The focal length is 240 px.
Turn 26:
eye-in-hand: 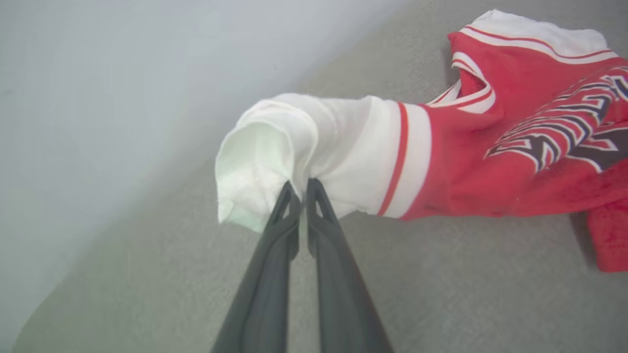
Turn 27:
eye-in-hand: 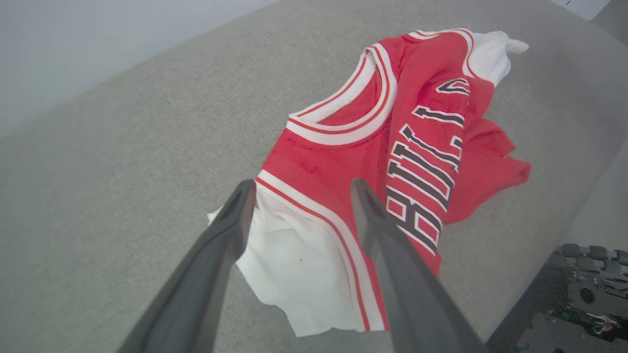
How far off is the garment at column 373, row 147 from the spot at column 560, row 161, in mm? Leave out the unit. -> 213
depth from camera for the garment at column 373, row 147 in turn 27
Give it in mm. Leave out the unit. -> 237
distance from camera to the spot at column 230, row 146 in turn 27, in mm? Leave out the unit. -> 249
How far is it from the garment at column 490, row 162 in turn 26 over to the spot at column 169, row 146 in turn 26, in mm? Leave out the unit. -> 514
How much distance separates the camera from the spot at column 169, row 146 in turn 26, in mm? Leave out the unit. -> 469
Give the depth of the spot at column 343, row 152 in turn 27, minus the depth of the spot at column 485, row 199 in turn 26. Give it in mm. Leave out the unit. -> 63
